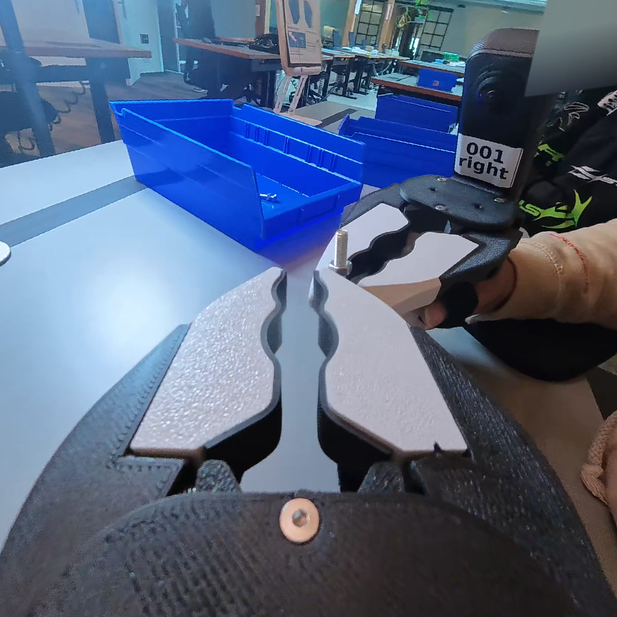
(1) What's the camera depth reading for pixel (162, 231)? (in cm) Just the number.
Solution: 39.0
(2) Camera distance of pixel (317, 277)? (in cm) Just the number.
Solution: 12.1
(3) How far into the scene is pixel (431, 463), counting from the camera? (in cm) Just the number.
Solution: 6.4
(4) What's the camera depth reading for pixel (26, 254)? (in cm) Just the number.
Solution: 32.1
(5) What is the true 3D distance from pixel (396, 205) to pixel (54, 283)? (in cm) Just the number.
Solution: 30.5
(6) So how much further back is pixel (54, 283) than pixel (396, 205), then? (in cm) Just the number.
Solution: 8.6
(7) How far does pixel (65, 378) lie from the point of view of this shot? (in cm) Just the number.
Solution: 23.0
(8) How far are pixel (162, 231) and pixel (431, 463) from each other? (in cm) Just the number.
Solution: 40.2
